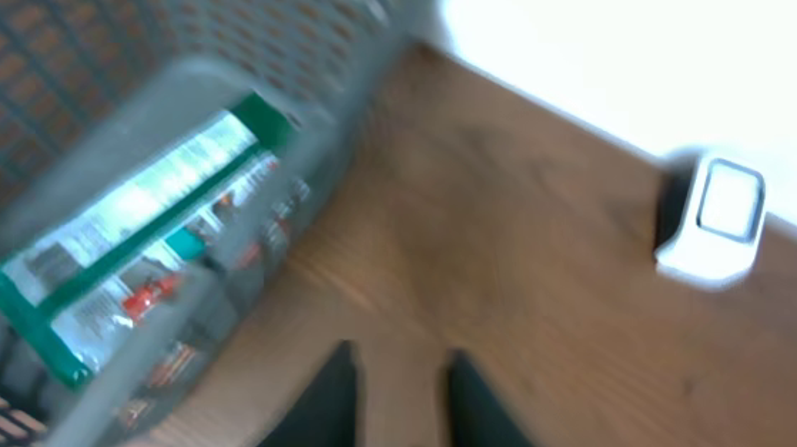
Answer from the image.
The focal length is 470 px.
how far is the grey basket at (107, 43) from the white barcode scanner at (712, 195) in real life 25.1 inches
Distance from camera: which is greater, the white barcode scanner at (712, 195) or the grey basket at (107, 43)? the white barcode scanner
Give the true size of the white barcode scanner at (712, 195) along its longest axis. 6.0 inches
